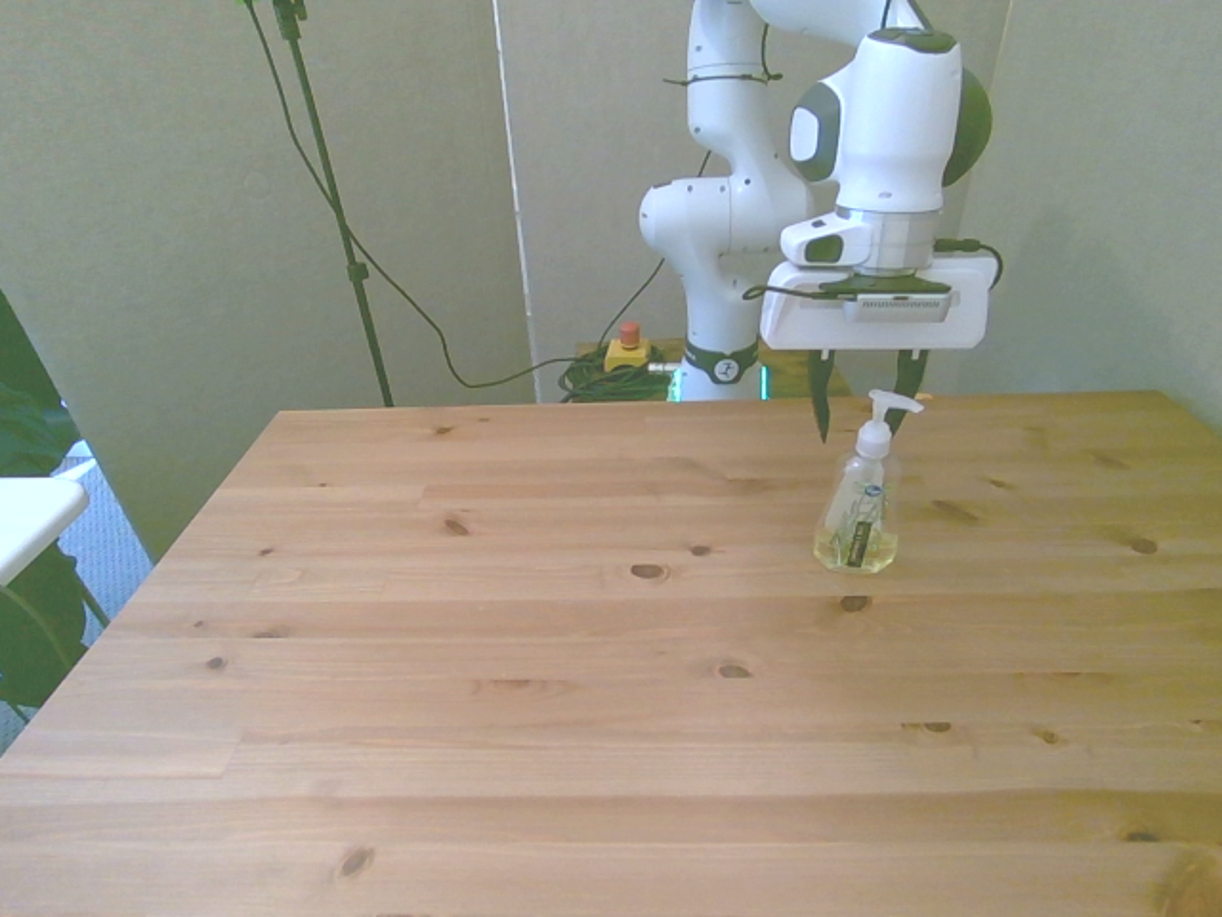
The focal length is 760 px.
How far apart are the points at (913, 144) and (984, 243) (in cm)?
12.6
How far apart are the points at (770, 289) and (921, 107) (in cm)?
17.8
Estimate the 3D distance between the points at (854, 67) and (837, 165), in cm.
7.4
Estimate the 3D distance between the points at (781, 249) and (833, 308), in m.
0.07
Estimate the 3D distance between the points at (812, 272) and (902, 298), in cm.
8.8
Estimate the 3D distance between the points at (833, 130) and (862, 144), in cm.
4.4
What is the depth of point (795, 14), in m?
0.77
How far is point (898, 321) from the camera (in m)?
0.67
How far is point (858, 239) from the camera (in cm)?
62.2
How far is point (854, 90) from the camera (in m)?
0.60
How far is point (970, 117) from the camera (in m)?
0.66
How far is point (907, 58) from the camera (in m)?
0.56
